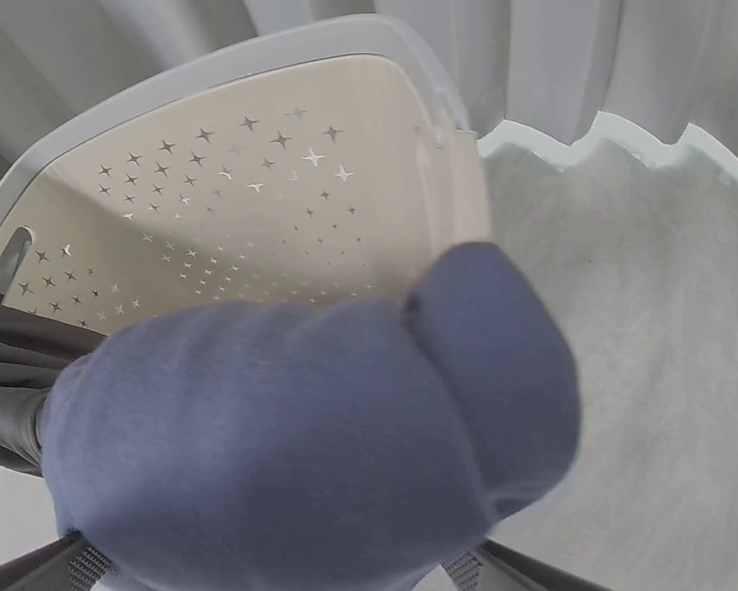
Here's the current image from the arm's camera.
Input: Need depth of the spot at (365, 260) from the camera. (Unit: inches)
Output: 14.7 inches.
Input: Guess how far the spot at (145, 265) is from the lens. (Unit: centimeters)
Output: 37.2 centimeters.
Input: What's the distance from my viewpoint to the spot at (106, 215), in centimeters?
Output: 30.8 centimeters.
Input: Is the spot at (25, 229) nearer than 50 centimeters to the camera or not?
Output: Yes.
